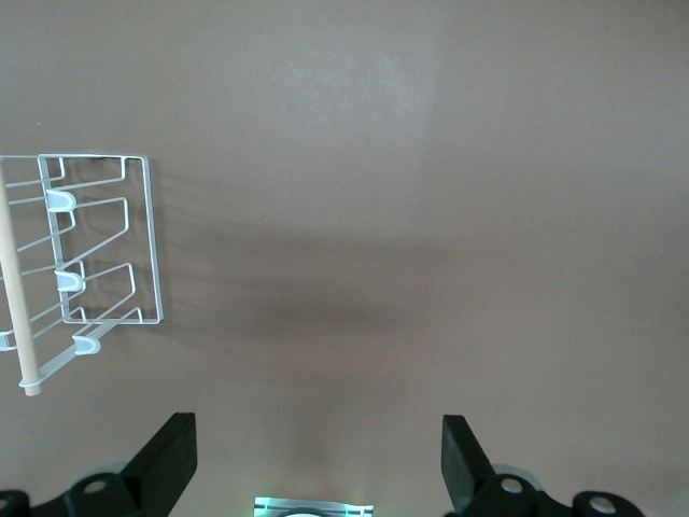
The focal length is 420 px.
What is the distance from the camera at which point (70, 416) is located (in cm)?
62.8

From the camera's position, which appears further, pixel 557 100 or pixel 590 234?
pixel 590 234

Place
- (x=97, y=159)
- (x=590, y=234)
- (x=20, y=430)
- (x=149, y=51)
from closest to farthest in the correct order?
(x=149, y=51)
(x=97, y=159)
(x=590, y=234)
(x=20, y=430)

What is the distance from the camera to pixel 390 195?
0.544m

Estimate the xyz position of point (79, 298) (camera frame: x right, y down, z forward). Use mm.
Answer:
(-373, 50, 575)

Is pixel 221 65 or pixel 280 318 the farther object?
pixel 280 318

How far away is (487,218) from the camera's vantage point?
555 mm

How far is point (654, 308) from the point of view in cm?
59.6

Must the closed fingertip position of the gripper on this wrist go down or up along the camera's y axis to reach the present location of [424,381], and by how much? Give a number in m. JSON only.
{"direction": "down", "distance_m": 0.115}

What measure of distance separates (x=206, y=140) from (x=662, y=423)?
798mm

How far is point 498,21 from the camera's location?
1.602 ft

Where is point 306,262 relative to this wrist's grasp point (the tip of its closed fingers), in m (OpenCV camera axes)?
(-0.046, -0.063, 0.403)

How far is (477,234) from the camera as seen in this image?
0.561m

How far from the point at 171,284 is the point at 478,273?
0.423m

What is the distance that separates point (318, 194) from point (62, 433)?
540 millimetres

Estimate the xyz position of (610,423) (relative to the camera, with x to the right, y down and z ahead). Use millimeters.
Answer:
(414, 253, 651)

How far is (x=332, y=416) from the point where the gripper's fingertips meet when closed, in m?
0.502

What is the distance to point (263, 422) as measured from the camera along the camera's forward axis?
0.637m

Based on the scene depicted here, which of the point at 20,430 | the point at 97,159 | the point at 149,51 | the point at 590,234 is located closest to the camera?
the point at 149,51

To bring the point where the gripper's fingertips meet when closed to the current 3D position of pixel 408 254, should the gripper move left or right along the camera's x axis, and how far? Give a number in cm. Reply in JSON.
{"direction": "right", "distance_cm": 9.3}

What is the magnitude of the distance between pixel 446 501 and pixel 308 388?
1.020 ft

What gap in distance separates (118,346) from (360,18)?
54.4cm

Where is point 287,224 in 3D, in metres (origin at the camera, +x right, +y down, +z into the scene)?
(-0.079, -0.051, 0.553)

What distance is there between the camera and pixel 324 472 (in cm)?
66.5

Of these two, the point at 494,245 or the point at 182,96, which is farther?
the point at 494,245

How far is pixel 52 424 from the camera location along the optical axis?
24.86 inches

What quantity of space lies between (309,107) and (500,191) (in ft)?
0.877
